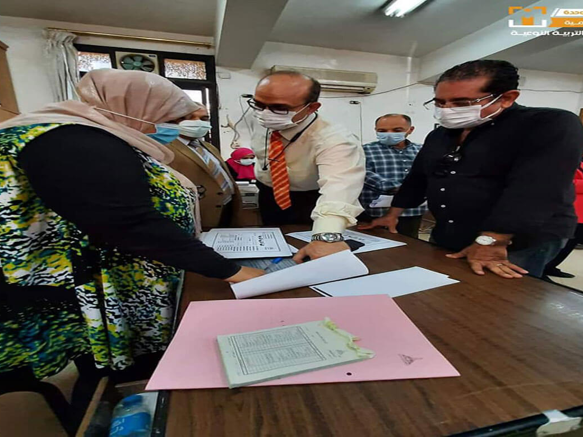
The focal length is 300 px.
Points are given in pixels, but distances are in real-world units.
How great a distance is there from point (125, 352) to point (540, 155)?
1297mm

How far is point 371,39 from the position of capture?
400cm

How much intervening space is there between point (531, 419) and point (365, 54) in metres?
5.05

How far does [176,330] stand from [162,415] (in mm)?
191

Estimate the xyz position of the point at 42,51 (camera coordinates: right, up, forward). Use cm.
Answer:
(-287, 192, 358)

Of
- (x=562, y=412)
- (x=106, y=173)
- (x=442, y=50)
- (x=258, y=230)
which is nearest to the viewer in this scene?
(x=562, y=412)

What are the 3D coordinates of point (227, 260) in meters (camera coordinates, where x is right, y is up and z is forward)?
(-0.15, -0.10, 0.74)

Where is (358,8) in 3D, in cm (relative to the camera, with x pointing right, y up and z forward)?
(72, 225, 319)

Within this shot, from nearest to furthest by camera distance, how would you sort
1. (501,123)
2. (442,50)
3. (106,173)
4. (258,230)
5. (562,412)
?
1. (562,412)
2. (106,173)
3. (501,123)
4. (258,230)
5. (442,50)

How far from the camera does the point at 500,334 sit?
0.53 meters

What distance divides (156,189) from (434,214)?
3.62 ft

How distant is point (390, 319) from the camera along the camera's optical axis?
567 millimetres

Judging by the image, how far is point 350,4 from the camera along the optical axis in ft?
10.3

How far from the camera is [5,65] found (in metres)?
3.45

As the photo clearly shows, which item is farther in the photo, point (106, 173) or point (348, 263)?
point (348, 263)

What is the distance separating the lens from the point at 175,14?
3.37 m

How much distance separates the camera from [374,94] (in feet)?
15.6

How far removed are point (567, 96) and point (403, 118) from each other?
5326 mm

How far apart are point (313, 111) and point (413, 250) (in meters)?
0.76

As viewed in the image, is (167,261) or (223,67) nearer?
(167,261)

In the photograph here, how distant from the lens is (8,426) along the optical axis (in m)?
1.06

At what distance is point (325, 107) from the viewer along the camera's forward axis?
15.1 ft

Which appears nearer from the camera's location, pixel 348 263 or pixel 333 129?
pixel 348 263
